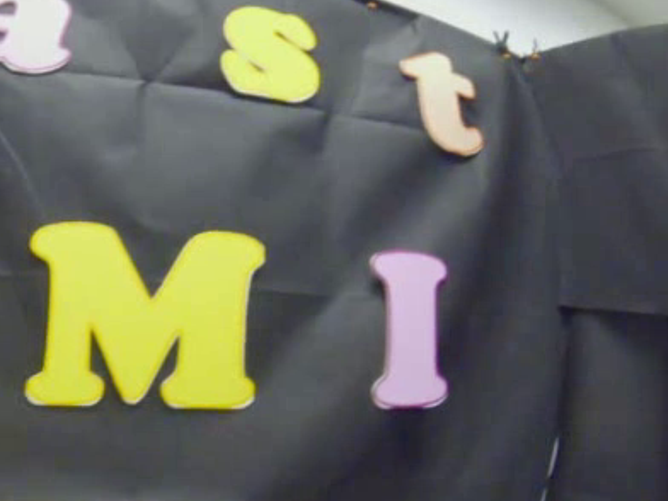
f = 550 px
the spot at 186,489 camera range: 722mm
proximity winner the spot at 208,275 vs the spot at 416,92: the spot at 208,275
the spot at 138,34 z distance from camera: 896mm
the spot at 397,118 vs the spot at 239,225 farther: the spot at 397,118
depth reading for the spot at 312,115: 1005mm
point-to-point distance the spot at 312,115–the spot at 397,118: 197mm
